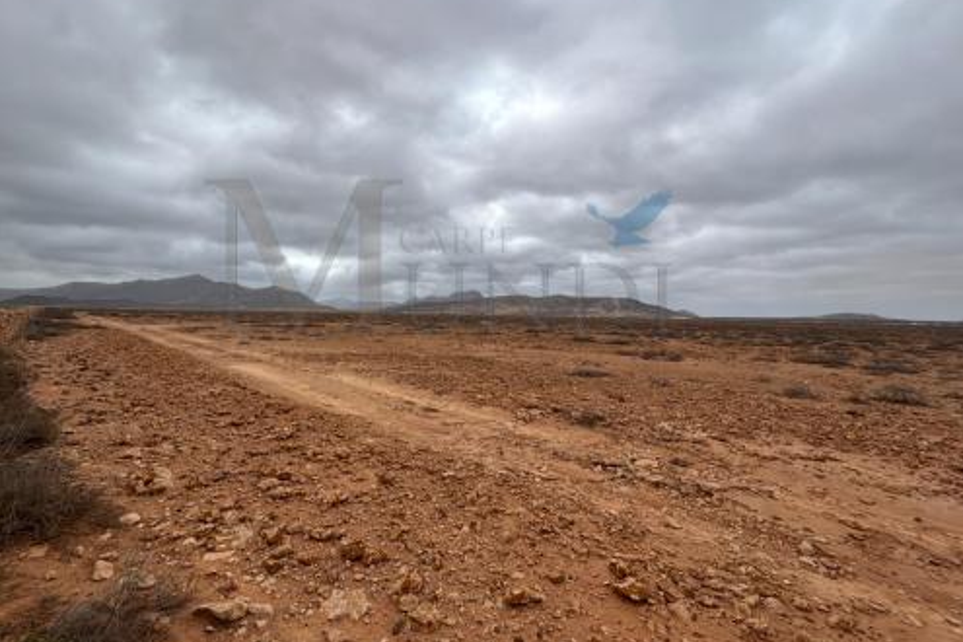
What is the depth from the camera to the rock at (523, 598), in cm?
336.7
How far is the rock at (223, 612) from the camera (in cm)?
310.2
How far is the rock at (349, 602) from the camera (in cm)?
331.1
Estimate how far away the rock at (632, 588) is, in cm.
346.9
